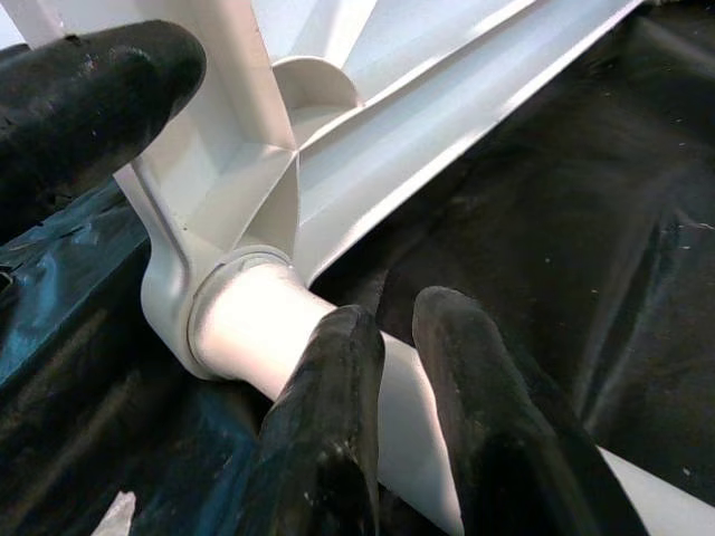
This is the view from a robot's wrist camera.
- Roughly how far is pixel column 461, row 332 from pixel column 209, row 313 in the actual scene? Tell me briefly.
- Approximately 8.4 cm.
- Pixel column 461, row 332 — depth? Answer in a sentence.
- That's 7.5 cm.
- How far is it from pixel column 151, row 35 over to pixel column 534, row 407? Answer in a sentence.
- That's roughly 9.8 cm.
